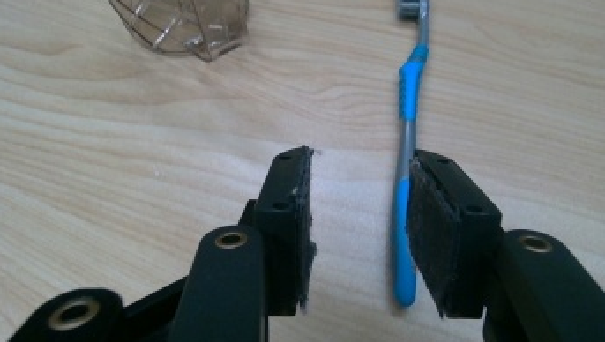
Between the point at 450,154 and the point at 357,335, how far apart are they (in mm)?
89

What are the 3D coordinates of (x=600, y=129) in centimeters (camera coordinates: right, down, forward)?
(14.0, -2.0, 17.0)

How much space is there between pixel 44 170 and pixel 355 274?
15.0 centimetres

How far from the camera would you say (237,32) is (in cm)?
21.2

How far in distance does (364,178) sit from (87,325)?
0.415ft

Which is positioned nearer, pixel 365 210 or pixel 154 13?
pixel 365 210

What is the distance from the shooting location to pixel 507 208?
155mm

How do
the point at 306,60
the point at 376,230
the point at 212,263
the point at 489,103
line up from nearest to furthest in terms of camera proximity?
the point at 212,263, the point at 376,230, the point at 489,103, the point at 306,60

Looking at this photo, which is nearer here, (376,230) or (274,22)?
(376,230)

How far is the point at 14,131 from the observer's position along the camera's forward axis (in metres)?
0.199

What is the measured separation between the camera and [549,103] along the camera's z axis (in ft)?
0.588

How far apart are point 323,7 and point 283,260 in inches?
7.47

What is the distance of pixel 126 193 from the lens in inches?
6.90

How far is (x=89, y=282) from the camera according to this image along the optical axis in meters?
0.156

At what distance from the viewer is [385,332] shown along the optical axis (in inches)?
5.36

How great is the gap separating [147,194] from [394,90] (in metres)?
0.127

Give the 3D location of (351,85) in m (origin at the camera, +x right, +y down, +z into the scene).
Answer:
(0.026, -0.044, 0.195)

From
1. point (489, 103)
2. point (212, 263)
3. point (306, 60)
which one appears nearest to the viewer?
point (212, 263)

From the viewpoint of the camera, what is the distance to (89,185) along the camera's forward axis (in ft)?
0.587

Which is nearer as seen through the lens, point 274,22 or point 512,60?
point 512,60

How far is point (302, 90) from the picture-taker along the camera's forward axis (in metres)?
0.196

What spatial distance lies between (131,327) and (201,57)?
17.1cm

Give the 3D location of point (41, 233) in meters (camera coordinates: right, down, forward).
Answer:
(-0.110, 0.026, 0.169)
